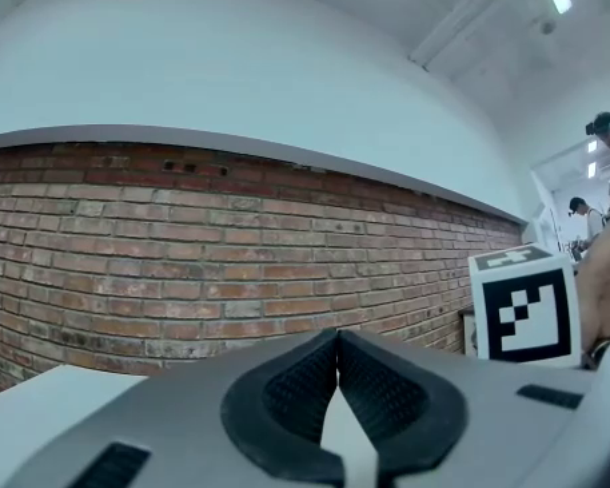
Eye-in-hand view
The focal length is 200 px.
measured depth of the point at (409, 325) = 0.840 m
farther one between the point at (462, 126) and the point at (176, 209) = The point at (462, 126)
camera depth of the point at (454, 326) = 0.952 m
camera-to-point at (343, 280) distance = 0.773 m
